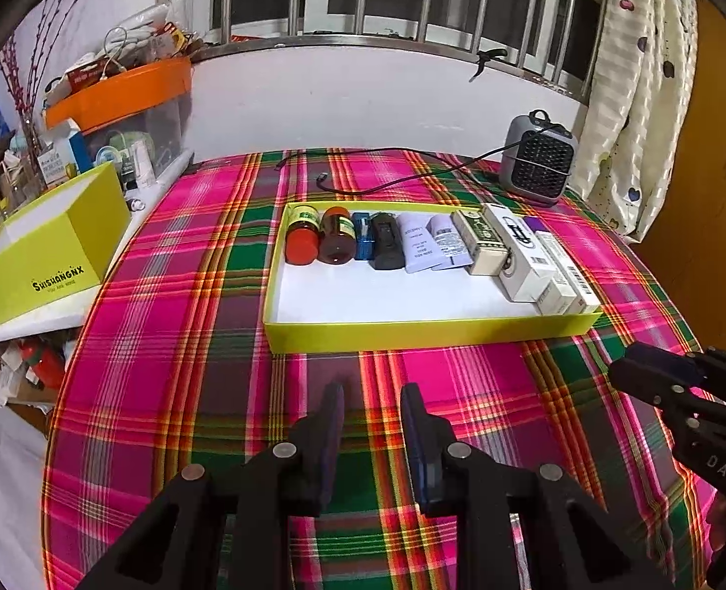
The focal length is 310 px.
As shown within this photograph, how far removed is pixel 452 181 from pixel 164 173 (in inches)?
19.94

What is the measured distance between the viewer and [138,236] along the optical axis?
0.301m

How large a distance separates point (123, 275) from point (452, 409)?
0.339 meters

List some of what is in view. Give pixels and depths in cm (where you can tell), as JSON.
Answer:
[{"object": "plaid tablecloth", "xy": [177, 340], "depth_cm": 20.8}, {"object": "grey heater", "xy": [537, 161], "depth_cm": 37.4}, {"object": "yellow tray", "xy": [426, 333], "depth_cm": 20.2}, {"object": "yellow box", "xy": [53, 260]}]

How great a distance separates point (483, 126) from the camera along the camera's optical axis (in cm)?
66.3

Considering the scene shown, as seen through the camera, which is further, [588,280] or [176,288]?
[588,280]

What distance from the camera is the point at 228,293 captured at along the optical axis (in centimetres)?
24.4

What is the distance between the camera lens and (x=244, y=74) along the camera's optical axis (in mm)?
485

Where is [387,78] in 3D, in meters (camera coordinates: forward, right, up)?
(0.553, 0.049, 0.485)

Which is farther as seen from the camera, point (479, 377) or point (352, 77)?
point (352, 77)

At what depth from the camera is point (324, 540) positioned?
125 millimetres

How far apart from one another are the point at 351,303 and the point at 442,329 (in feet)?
0.250

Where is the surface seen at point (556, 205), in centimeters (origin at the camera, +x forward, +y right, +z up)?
(43.2, 33.0, 15.9)

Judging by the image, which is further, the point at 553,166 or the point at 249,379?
the point at 553,166

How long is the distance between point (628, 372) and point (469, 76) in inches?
28.90

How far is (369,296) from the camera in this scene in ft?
0.806

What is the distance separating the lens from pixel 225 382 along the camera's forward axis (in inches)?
7.40

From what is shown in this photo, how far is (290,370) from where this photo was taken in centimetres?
19.9
